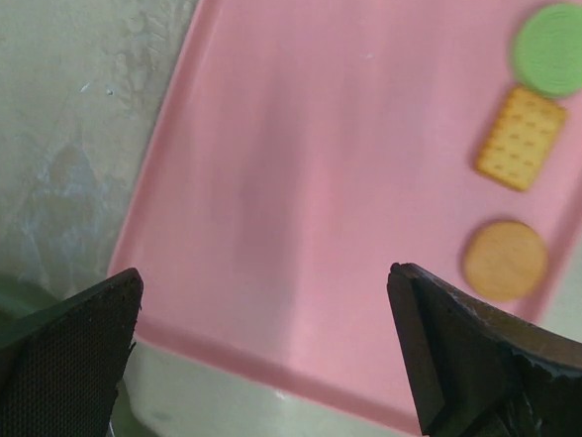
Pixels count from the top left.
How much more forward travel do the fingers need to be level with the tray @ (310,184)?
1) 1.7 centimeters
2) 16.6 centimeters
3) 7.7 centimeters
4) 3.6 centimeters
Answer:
3
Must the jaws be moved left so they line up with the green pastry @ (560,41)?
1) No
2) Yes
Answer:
1
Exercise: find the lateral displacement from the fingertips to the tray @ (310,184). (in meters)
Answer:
0.016 meters to the right
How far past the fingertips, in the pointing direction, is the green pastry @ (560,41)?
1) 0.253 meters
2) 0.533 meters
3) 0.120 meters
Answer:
3
